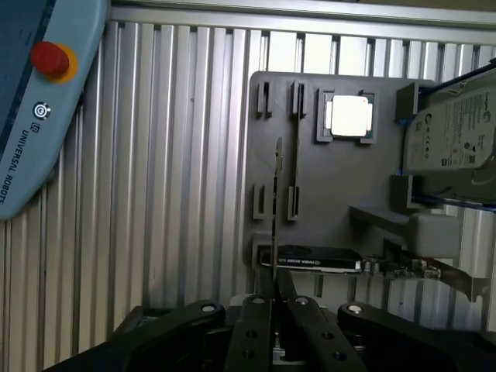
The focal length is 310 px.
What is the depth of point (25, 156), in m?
0.301
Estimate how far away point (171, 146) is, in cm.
34.3
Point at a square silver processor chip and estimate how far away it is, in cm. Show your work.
Location: (349, 112)
Opposite edges: (325, 115), (371, 117)
Size in the image = sqrt((371 - 325)**2 + (117 - 115)**2) = 46 px
Real size ~ 5.0 cm
Distance = focal length * real size / size in the image = 310 * 5.0 / 46 = 33.7 cm
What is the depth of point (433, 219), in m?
0.203
